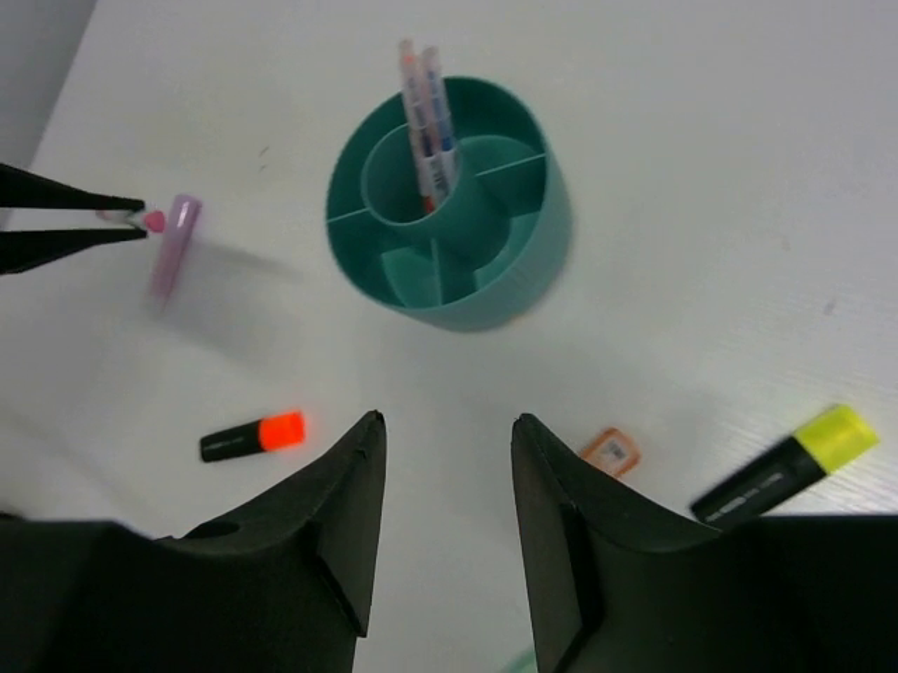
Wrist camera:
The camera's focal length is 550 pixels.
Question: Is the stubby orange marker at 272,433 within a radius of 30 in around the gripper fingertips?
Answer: yep

